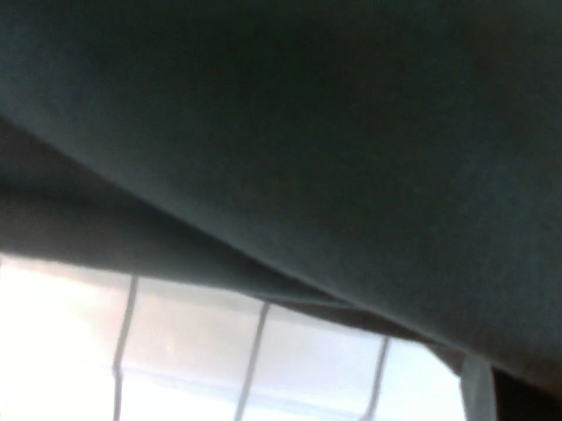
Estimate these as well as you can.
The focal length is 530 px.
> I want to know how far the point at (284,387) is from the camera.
approximately 0.202 m
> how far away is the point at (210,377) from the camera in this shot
approximately 0.202 m
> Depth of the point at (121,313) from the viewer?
approximately 0.195 m
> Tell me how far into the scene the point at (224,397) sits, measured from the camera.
approximately 0.206 m
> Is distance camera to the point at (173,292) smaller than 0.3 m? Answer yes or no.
yes
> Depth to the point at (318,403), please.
approximately 0.204 m
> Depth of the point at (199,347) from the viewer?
approximately 0.198 m
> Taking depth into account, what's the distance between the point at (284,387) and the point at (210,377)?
approximately 0.028 m
